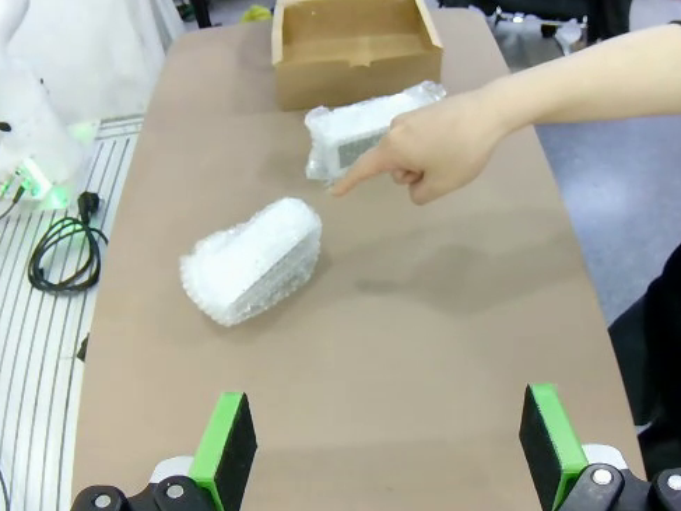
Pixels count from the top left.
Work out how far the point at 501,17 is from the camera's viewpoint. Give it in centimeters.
That's 242.7 cm.

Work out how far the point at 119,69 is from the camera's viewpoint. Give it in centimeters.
That's 185.0 cm.

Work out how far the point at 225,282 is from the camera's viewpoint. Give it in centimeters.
That's 49.1 cm.

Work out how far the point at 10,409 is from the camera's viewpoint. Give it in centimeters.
That's 64.8 cm.

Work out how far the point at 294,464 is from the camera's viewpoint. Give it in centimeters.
That's 46.4 cm.

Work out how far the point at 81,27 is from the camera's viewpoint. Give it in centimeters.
That's 164.6 cm.

